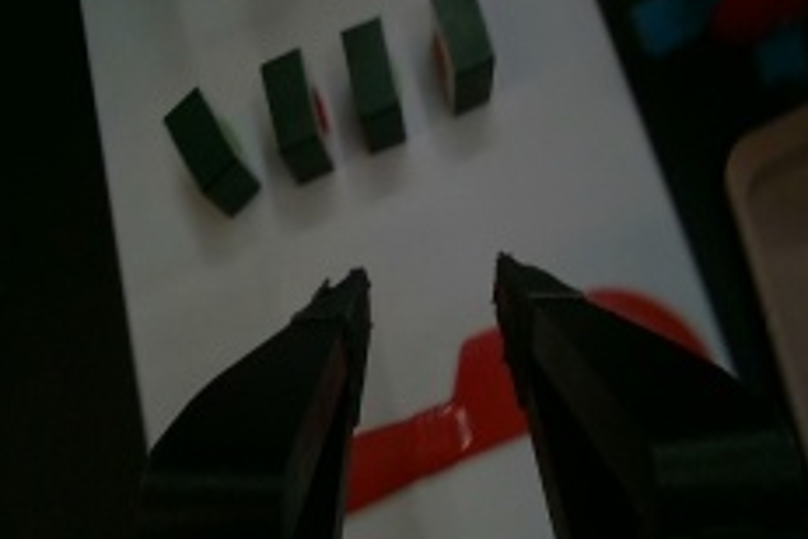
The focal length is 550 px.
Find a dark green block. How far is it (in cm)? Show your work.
Location: (466, 47)
Opposite edges: (439, 48), (487, 40)
Apparent size = sqrt((487 - 439)**2 + (48 - 40)**2) = 49 px
True size ~ 2.2 cm
Depth = focal length * true size / apparent size = 550 * 2.2 / 49 = 24.7 cm
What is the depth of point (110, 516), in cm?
25.4
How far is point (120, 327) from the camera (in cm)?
27.4
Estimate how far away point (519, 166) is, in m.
0.269
